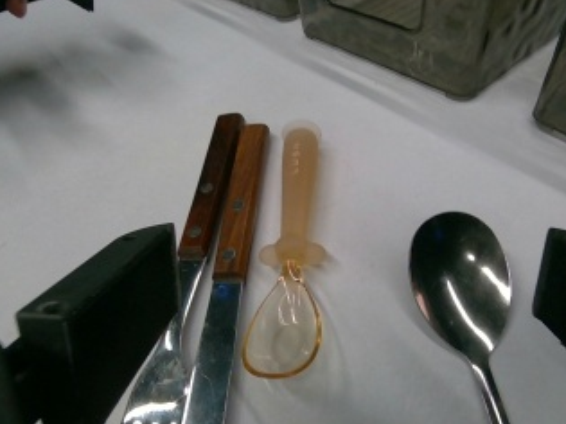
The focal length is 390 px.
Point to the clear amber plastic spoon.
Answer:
(288, 291)

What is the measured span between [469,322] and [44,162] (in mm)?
255

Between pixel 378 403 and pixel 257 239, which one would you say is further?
pixel 257 239

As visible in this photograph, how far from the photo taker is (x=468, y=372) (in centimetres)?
12.1

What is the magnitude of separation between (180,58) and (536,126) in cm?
25.5

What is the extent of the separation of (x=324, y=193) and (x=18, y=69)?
1.052 ft

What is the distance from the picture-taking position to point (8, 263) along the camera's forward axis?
0.201m

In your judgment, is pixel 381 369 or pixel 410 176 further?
pixel 410 176

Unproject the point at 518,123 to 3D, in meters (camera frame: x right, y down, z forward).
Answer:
(0.121, -0.046, 0.191)

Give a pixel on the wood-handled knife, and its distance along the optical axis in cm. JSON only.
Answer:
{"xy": [229, 291], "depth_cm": 15.5}

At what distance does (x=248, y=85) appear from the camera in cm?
26.6

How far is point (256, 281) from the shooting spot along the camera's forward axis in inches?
6.42

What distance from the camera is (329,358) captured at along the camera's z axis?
13.4 centimetres

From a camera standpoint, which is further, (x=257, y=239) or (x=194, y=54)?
(x=194, y=54)

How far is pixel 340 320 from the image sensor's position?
0.143 metres

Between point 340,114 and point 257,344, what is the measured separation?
5.55 inches

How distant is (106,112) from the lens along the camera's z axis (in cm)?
27.9

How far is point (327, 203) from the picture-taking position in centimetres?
18.2

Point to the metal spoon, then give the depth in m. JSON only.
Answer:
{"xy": [460, 281], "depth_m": 0.129}

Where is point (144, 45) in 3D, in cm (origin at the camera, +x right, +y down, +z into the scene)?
(-11.7, -14.1, 34.0)
